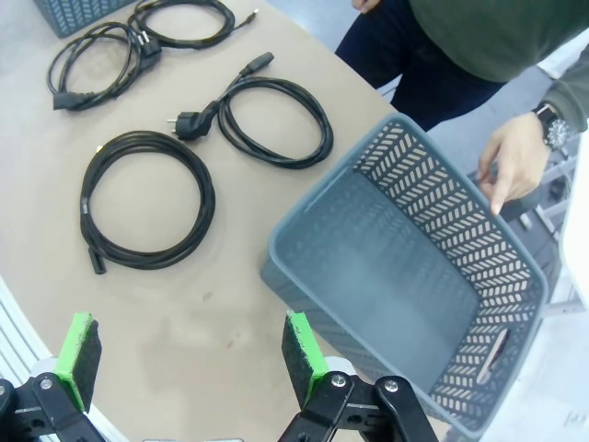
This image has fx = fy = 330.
How far away from the viewer does the dark wristwatch at pixel (x=554, y=131) sit in inches?
12.6
distance camera the point at (x=223, y=394)
Give it in inches.
13.2
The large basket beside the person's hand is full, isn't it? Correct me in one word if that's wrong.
Empty
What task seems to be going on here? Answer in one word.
Packing
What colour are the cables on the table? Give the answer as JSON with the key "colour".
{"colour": "black"}
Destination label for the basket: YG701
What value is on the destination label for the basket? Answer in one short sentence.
The destination label says YG701.
What's the front-to-back distance from the point at (x=387, y=285) to the point at (x=306, y=61), relative to the camera in inches?
3.0
